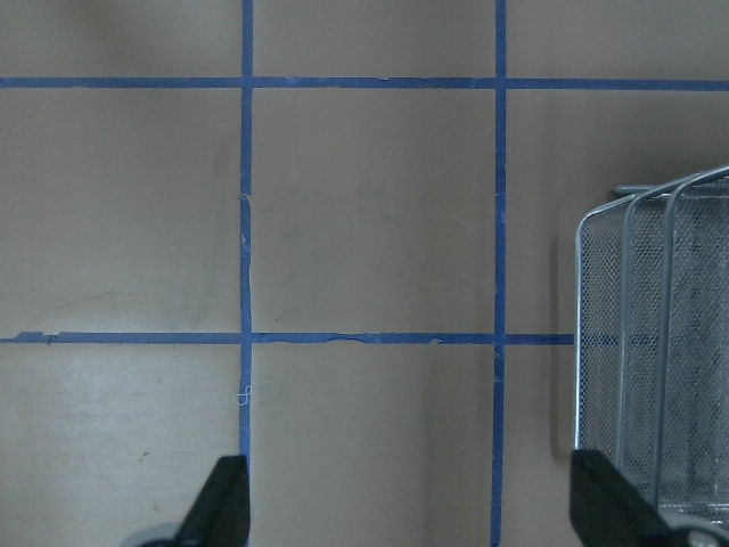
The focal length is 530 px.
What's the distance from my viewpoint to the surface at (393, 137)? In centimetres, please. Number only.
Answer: 49.6
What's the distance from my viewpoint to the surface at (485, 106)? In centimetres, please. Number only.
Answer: 49.6
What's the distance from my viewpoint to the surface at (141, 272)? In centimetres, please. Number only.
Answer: 49.7
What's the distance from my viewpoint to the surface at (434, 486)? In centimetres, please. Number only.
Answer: 50.2
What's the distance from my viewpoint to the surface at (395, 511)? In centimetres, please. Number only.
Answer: 50.2
